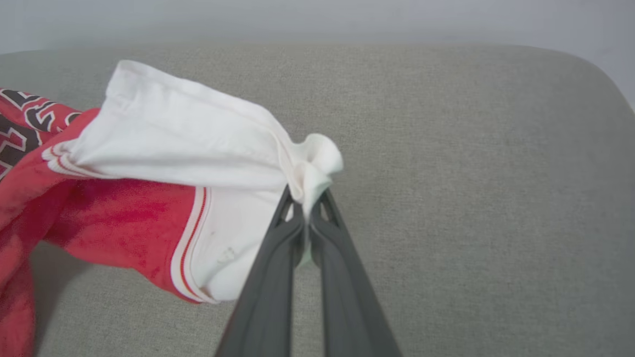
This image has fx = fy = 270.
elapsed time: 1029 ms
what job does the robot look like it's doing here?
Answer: It looks like the gripper is handling a garment by its fabric, maybe to fold or move it.
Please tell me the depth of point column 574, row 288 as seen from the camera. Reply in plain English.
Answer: 209mm from the camera.
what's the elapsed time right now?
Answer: The elapsed time is 1029 ms.
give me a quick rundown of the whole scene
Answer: A dark gripper is pinching the white part of a red and white piece of clothing with striped trim. The cloth lies at the left on a grey padded-looking surface, and the right side of that surface is empty. A plain pale grey area shows along the top.
